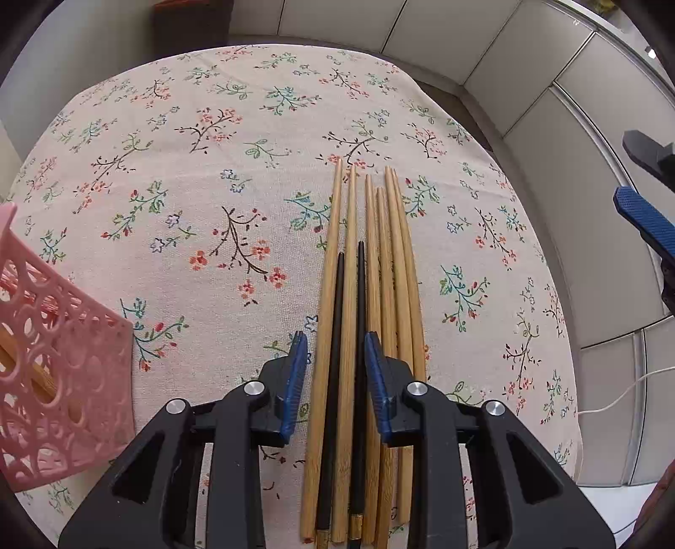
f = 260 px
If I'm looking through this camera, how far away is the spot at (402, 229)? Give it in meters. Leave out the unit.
0.168

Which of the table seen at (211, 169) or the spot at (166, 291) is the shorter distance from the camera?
spot at (166, 291)

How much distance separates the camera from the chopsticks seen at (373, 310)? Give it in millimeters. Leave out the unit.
138

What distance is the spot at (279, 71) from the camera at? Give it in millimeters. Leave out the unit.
201

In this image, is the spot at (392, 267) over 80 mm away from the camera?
Yes.

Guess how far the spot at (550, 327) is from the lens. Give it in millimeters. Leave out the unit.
183

